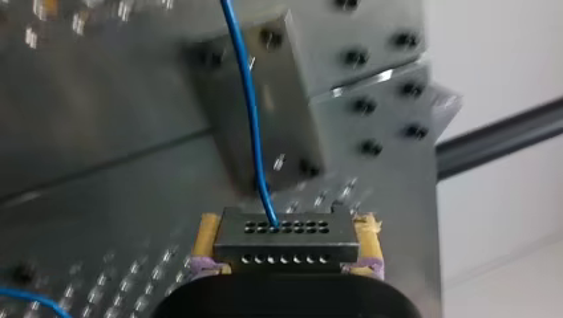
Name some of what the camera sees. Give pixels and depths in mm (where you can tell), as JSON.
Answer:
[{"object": "grey metal block", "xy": [292, 85], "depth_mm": 205}, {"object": "connector", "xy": [286, 239]}, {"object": "blue cable", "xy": [252, 113]}]

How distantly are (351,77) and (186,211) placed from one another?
0.392 ft

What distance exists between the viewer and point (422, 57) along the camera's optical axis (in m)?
0.224

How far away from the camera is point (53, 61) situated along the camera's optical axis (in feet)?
0.573

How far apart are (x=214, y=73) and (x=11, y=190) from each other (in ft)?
0.377

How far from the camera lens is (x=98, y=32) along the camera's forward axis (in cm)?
17.4

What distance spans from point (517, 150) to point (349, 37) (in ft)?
0.642

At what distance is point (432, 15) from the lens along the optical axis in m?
0.246

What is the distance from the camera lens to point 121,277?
0.240 metres

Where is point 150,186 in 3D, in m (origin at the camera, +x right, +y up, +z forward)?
(-0.071, -0.009, 0.216)

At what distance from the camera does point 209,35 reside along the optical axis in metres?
0.186

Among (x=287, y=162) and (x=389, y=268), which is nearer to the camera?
(x=287, y=162)

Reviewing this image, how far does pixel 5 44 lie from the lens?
167mm

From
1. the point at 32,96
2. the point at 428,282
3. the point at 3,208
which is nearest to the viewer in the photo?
the point at 32,96

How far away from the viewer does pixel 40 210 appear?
20.5cm

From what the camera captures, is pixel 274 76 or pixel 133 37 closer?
pixel 133 37

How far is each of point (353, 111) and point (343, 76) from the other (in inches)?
0.90

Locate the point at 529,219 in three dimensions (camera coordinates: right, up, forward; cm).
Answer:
(22.9, -4.6, 37.3)
